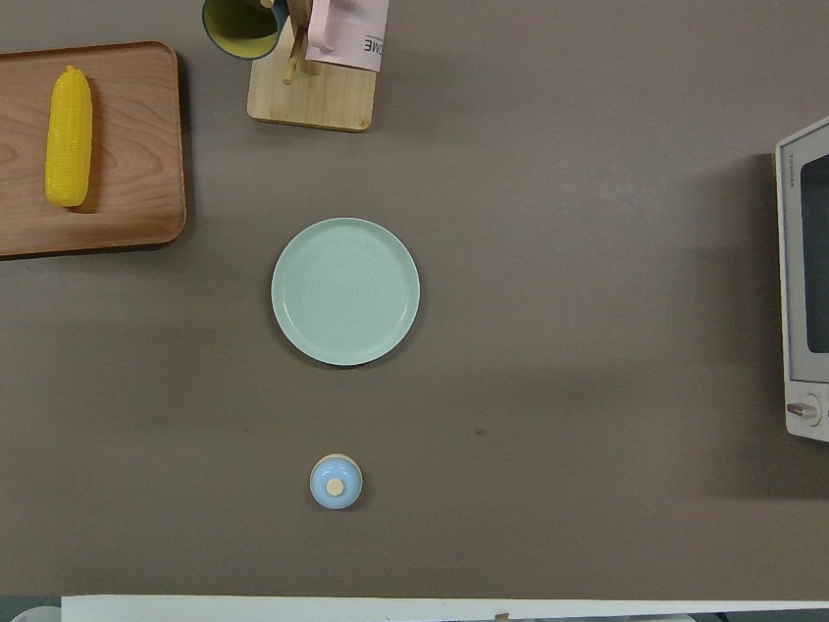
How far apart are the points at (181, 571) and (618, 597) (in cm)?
53.6
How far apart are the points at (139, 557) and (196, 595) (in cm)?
8.3
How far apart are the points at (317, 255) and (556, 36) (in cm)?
42.9
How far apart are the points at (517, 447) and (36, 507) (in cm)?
59.6
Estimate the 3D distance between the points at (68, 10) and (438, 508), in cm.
80.3
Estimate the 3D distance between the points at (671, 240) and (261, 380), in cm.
55.0
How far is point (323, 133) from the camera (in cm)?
87.2
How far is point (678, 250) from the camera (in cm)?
85.1
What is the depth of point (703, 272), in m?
0.850
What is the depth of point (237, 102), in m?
0.876
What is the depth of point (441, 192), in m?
0.865
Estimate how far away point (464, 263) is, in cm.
85.5
